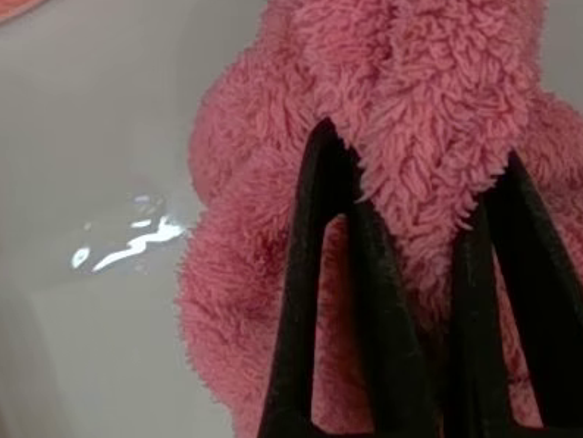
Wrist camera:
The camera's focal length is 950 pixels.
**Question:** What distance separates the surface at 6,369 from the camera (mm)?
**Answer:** Around 351mm.

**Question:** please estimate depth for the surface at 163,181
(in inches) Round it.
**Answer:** Roughly 13in.

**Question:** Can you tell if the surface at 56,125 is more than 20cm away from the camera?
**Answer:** Yes

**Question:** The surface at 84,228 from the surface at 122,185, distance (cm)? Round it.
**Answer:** Roughly 2cm.

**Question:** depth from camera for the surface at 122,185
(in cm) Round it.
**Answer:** It's 34cm away.

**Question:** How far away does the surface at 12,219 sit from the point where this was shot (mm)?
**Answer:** The surface at 12,219 sits about 347mm away.

